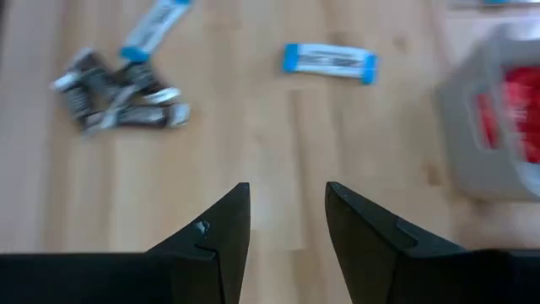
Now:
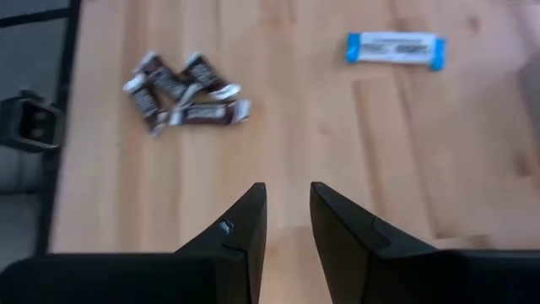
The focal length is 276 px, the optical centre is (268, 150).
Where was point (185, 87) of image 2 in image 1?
[120, 88]
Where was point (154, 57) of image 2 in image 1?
[89, 55]
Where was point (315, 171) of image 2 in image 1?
[249, 177]
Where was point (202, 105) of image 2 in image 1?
[138, 107]
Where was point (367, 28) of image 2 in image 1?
[306, 39]
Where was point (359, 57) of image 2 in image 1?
[297, 68]
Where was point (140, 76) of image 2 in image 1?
[72, 74]
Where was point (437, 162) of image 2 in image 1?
[361, 171]
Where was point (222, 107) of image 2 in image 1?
[158, 111]
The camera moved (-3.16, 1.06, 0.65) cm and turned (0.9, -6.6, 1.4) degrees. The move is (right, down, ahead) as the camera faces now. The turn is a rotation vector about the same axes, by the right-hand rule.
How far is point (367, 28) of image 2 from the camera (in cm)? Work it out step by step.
Same point in image 1: (306, 39)
Lens distortion: small
With the camera's turn undone = (306, 39) rotated by (-0.9, 6.6, -1.4) degrees = (336, 40)
Shift in x = 336 - 367 = -31 px
Pixels from centre = 336 - 268 = 68 px
Depth = (focal length * move right - pixels from centre * move ahead) / shift = (276 * (-3.16) - 68 * 0.65) / (-31) = (-872.16 - 44.2) / (-31) = -916.36 / (-31) = 29.6 cm
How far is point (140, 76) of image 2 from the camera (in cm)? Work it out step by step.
Same point in image 1: (72, 74)
Lens distortion: small
With the camera's turn undone = (72, 74) rotated by (-0.9, 6.6, -1.4) degrees = (115, 88)
Shift in x = 115 - 140 = -25 px
Pixels from centre = 115 - 268 = -153 px
Depth = (focal length * move right - pixels from centre * move ahead) / shift = (276 * (-3.16) - (-153) * 0.65) / (-25) = (-872.16 - (-99.45)) / (-25) = -772.71 / (-25) = 30.9 cm
